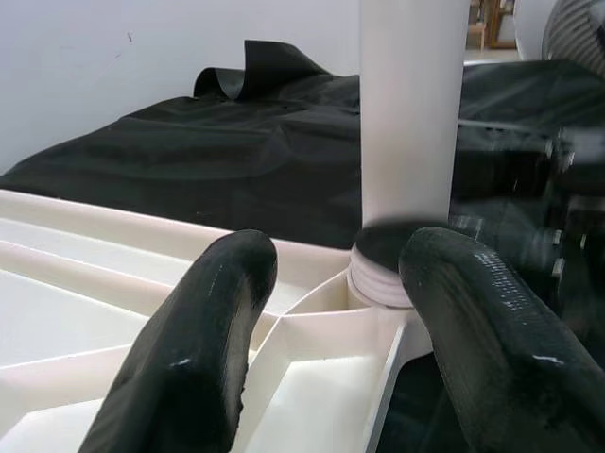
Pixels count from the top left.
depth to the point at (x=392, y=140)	14.3 cm.
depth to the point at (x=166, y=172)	37.1 cm.
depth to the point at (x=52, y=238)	27.6 cm.
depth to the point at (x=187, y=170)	36.8 cm.
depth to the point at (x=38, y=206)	30.3 cm.
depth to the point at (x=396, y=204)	15.6 cm.
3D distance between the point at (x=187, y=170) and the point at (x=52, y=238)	13.0 cm.
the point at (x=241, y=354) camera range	7.4 cm.
